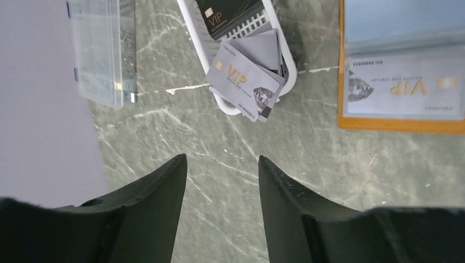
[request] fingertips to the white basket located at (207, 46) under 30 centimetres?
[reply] yes
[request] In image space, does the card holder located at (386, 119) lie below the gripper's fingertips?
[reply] no
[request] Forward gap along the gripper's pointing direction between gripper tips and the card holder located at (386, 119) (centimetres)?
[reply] 7.5
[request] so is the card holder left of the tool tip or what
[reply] no
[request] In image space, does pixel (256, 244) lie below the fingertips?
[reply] yes
